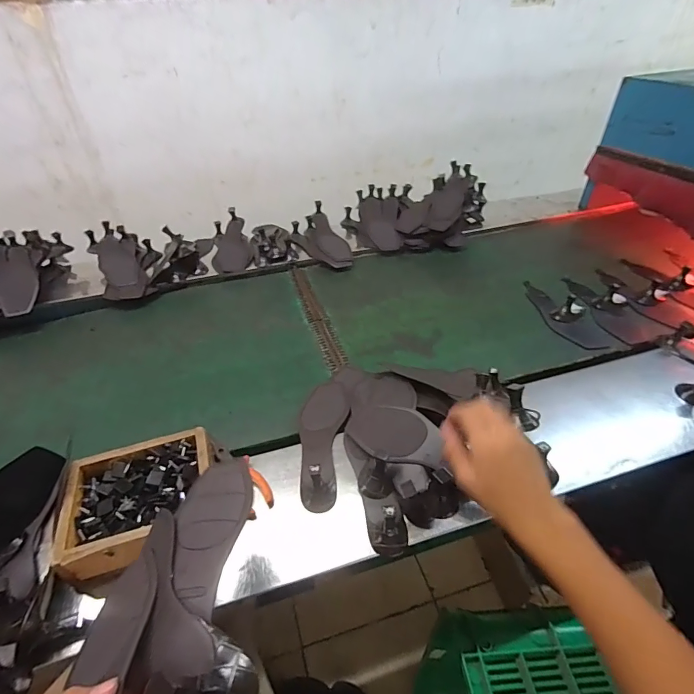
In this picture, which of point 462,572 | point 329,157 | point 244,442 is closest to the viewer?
point 244,442

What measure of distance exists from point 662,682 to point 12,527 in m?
0.675

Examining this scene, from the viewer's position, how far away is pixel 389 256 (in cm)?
113.1

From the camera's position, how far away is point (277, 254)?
1080mm

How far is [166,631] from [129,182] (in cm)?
177.7

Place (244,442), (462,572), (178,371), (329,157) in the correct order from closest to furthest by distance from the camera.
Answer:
(244,442), (178,371), (462,572), (329,157)

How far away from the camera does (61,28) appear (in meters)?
1.348

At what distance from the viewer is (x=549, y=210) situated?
1.358 m

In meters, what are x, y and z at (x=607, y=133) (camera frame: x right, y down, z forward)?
(0.734, -0.600, 1.192)

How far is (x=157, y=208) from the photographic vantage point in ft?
5.599

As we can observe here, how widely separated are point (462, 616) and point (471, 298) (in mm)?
645

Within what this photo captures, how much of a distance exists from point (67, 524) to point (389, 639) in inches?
39.72

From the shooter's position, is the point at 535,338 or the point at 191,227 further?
the point at 191,227

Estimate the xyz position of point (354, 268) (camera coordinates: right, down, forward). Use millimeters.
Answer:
(18, -205, 1076)

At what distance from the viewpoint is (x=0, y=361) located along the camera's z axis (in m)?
0.854

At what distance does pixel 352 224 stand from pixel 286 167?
30.07 inches

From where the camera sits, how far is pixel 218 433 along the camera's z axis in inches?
25.92

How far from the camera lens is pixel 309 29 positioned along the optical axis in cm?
159.0

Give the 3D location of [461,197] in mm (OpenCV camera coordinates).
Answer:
(318, -417, 1157)

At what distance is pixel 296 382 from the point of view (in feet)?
2.479

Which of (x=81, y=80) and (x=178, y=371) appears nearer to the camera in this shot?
(x=178, y=371)

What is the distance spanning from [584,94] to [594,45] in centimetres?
18.7

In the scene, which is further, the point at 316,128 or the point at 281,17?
the point at 316,128
